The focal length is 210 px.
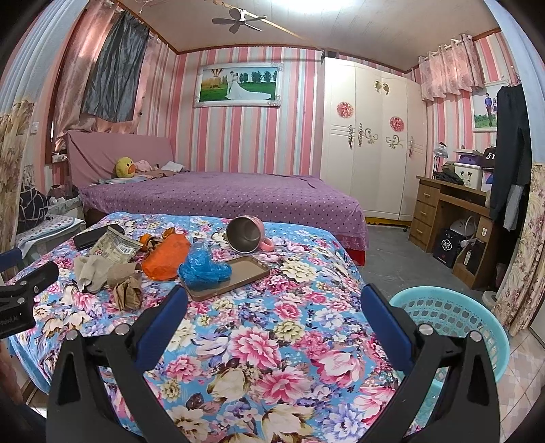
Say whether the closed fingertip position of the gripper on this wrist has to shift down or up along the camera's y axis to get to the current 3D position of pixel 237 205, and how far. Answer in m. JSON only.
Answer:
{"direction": "up", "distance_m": 0.133}

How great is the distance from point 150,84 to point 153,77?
0.478ft

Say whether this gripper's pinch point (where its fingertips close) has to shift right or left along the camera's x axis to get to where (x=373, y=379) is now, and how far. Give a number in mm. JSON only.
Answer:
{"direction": "right", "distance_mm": 103}

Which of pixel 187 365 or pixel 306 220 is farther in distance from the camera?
pixel 306 220

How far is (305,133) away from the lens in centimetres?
285.5

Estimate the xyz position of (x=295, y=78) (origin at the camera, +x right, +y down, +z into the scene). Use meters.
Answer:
(0.343, -2.171, 2.595)

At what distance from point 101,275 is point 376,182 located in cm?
276.5

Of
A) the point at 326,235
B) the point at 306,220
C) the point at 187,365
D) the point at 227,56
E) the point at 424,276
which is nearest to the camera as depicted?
the point at 187,365

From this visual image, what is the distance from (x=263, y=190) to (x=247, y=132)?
1.963 meters

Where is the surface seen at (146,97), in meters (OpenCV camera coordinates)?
(-1.712, -1.705, 2.085)

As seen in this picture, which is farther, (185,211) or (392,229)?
(392,229)

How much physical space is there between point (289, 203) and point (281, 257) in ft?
2.419

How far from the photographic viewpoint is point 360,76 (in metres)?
2.035

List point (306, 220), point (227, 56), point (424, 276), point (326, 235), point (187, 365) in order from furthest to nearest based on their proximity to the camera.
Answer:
point (227, 56) > point (424, 276) > point (306, 220) > point (326, 235) > point (187, 365)

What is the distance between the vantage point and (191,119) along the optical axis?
2.797m

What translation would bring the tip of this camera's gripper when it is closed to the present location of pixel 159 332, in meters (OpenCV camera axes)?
(-0.051, 0.011, -0.056)

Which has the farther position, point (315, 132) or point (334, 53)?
point (315, 132)

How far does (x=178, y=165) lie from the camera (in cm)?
282.4

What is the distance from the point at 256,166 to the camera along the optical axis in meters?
3.014

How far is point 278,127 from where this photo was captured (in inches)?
111.68

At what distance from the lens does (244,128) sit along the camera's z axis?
9.350 ft

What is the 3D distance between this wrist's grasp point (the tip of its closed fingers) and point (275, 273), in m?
0.240

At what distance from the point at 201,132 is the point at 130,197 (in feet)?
6.928

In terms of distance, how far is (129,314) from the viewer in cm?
21.3

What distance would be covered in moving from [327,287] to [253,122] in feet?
9.780

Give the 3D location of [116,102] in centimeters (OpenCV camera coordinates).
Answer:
(-157.9, -122.0, 140.3)

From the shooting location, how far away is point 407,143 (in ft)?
7.358
